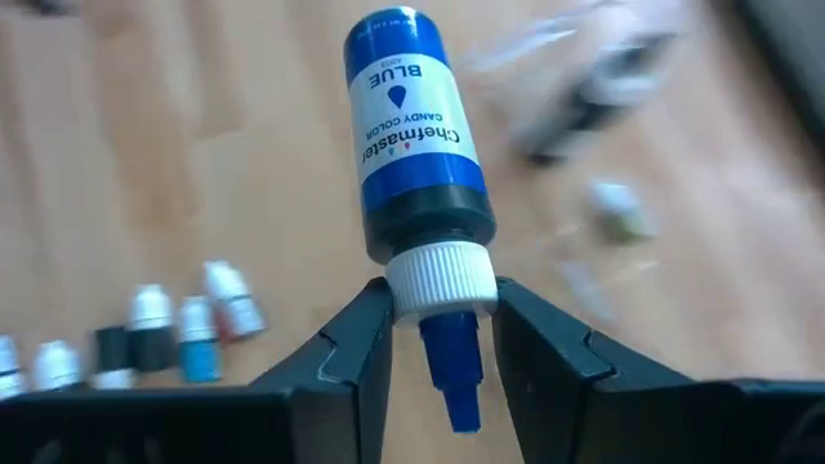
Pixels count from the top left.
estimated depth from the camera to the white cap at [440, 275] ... 9.5 cm
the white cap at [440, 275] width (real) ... 1.6 cm
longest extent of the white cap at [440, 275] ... 2.4 cm
